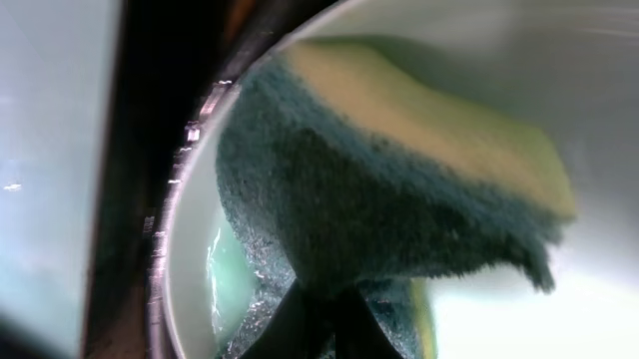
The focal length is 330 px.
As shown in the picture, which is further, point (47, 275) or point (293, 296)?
point (47, 275)

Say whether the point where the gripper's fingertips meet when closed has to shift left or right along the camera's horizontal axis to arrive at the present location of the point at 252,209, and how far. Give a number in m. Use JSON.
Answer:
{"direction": "left", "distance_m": 0.019}

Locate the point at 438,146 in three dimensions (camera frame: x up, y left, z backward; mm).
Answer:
(8, -28, -77)

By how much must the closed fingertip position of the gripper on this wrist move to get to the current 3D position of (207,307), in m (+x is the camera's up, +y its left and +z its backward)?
(-0.009, 0.038, -0.013)

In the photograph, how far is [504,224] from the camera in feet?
0.267

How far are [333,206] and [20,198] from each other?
134mm

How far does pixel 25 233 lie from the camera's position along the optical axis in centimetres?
13.7

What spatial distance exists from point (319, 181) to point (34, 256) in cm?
14.3

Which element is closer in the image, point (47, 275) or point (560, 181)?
point (560, 181)

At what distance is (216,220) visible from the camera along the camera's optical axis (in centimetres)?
10.1

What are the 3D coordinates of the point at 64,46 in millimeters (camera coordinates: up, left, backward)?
(42, 81, -101)

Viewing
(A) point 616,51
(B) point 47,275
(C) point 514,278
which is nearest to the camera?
(A) point 616,51

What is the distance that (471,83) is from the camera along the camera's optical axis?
7.7cm

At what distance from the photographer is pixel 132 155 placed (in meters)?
0.108

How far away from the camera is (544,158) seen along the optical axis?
0.078m

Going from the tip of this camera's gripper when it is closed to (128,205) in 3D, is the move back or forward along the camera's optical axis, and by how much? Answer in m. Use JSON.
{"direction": "forward", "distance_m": 0.021}

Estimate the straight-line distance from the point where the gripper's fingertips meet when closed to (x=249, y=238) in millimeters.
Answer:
26

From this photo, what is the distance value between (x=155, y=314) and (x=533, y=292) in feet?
0.386

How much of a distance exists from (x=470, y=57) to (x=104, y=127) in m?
0.113

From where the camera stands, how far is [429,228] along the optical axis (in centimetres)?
8.4

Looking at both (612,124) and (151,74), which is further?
(151,74)

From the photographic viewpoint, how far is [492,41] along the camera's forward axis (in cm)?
7.3

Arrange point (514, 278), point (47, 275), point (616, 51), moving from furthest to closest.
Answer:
1. point (47, 275)
2. point (514, 278)
3. point (616, 51)

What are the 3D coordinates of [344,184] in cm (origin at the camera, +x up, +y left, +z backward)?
(-0.1, -0.6, -8.1)

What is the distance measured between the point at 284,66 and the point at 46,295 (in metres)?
0.162

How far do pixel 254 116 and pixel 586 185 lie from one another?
0.083 m

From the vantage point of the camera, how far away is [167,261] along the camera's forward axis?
10.0 centimetres
